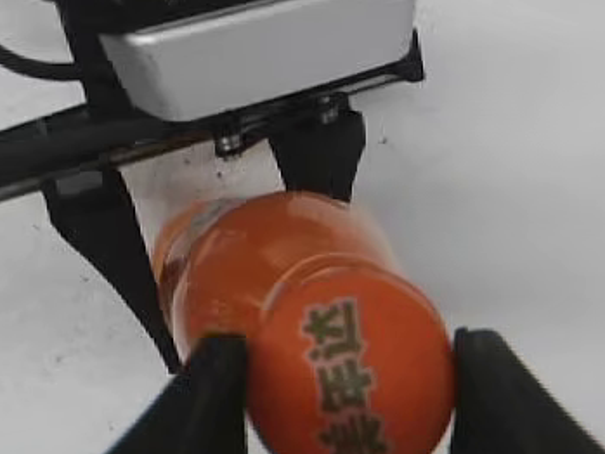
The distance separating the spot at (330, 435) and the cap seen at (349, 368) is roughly 0.9 centimetres.
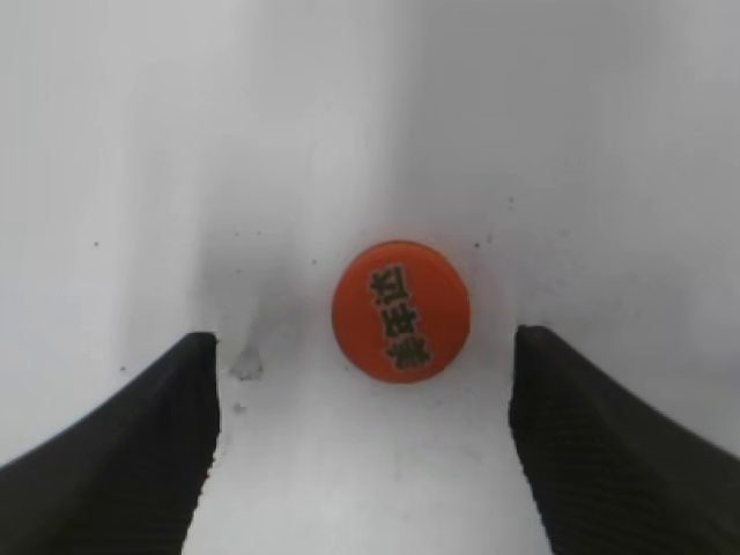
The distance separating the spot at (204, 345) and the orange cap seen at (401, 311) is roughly 3.9 centimetres.
